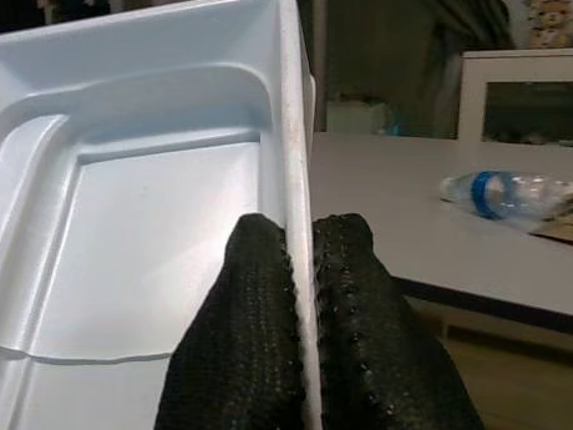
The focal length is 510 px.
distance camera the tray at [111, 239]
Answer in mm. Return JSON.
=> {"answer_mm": 129}
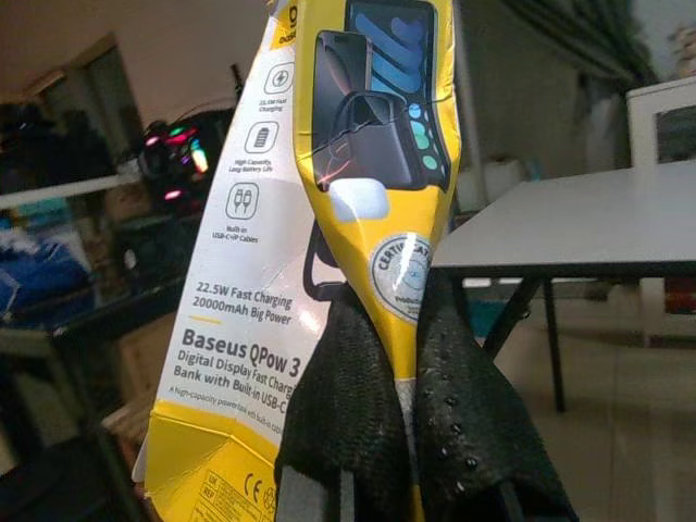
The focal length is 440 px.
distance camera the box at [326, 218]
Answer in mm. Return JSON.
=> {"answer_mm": 82}
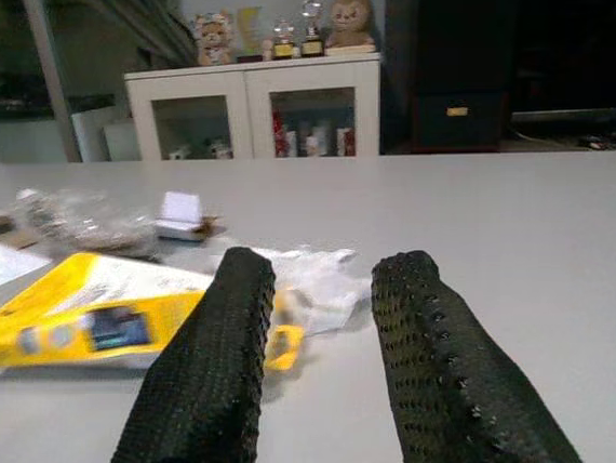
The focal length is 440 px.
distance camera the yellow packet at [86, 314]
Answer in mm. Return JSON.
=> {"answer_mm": 268}
